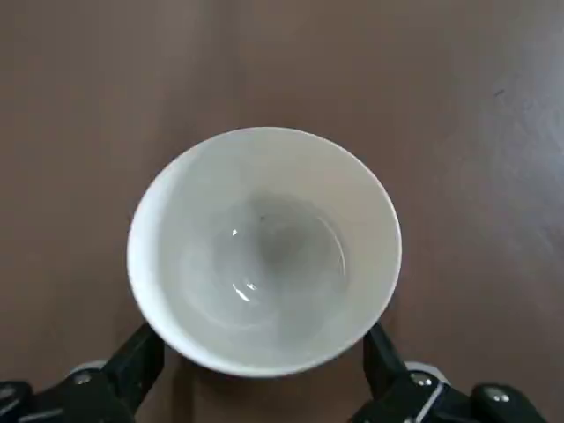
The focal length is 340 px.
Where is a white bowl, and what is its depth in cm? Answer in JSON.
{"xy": [265, 241], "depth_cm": 19.0}
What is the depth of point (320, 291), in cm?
17.4
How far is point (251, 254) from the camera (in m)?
0.186
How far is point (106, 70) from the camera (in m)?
0.264
